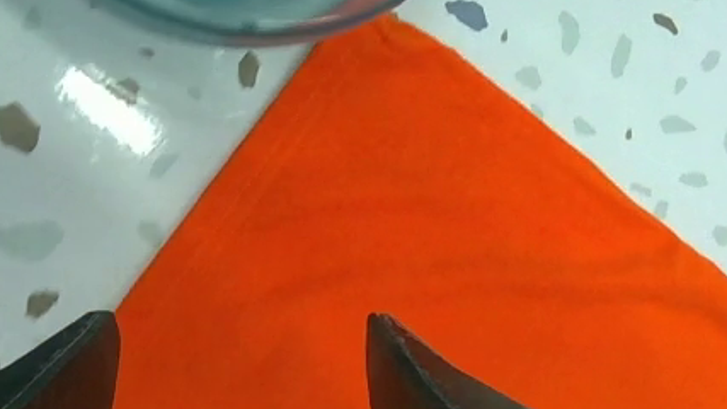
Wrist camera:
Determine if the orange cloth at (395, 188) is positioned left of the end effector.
No.

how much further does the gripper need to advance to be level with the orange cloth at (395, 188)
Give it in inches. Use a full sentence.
To be level with the orange cloth at (395, 188), the gripper must still advance 4.2 in.

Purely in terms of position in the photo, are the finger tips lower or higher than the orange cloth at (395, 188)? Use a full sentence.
In the photo, the finger tips appear lower than the orange cloth at (395, 188).

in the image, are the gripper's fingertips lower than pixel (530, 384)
No.

